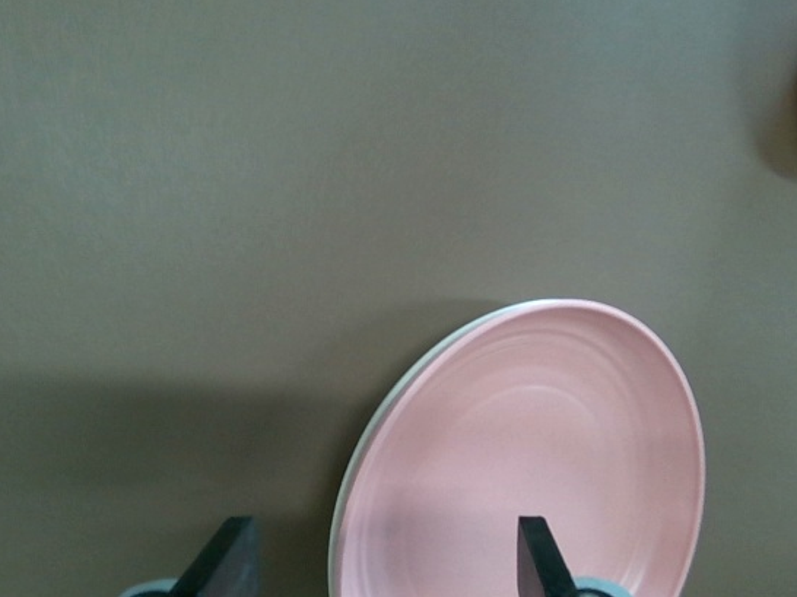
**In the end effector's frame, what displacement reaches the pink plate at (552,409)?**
7.1cm right; 1.4cm up; 10.3cm forward

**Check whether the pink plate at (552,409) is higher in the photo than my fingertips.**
yes

